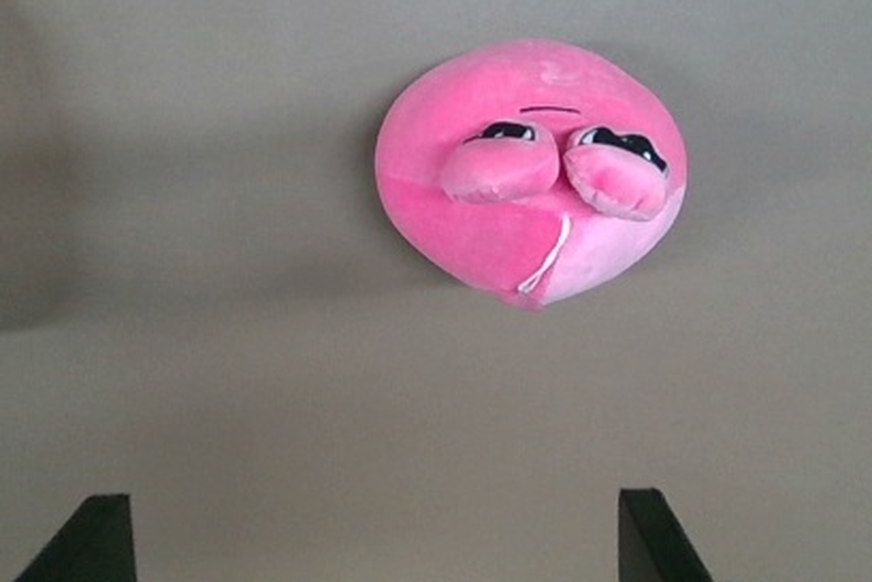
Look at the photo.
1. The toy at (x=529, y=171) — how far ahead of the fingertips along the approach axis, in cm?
Around 23 centimetres forward.
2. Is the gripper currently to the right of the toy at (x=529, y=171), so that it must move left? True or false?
False.
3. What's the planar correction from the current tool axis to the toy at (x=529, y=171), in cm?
Shift 6 centimetres right and 5 centimetres up.
